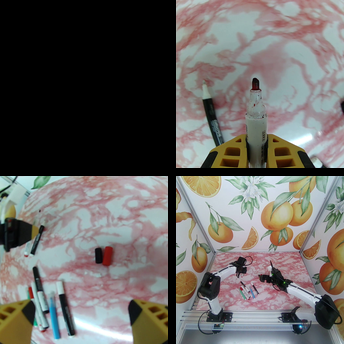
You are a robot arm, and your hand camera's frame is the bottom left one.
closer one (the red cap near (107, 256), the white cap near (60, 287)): The red cap
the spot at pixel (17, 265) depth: 0.380 m
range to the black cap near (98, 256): 0.224 m
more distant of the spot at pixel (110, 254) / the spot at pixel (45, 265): The spot at pixel (45, 265)
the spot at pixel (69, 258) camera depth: 0.270 m
